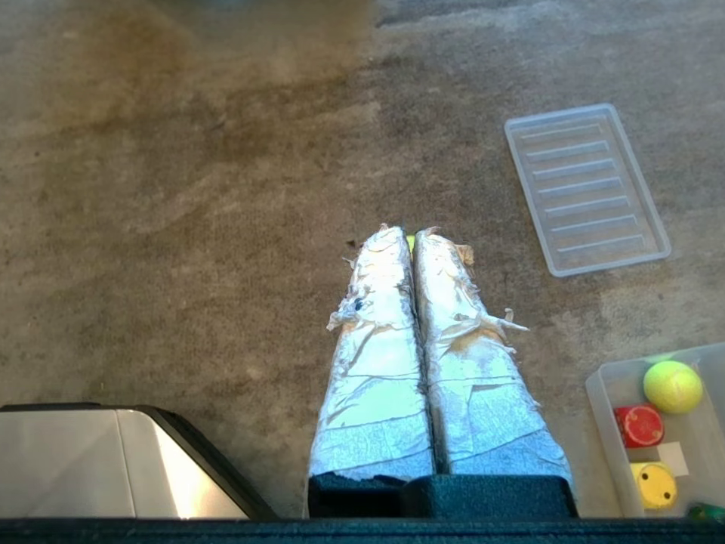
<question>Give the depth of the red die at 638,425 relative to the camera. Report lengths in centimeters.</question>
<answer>I'd estimate 60.8cm.</answer>
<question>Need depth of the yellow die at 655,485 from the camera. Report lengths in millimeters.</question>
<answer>It's about 584mm away.</answer>
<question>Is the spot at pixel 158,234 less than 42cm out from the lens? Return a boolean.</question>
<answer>false</answer>
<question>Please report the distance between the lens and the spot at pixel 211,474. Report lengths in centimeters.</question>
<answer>The camera is 43.8cm from the spot at pixel 211,474.</answer>
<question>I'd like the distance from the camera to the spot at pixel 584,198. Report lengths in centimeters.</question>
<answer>The depth is 75.9cm.</answer>
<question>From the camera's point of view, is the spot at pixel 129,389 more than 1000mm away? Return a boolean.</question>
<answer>false</answer>
